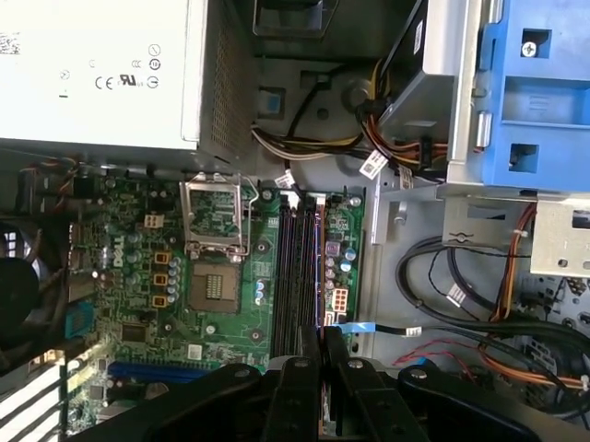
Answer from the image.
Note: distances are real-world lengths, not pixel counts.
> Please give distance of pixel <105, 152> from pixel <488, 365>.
304mm
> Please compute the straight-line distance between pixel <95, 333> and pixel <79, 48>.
246mm
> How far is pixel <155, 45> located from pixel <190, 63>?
17mm
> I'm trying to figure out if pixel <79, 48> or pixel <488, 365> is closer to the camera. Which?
pixel <79, 48>
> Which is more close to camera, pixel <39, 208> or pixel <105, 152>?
pixel <105, 152>
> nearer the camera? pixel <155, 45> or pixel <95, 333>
pixel <155, 45>
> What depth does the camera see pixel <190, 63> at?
154mm
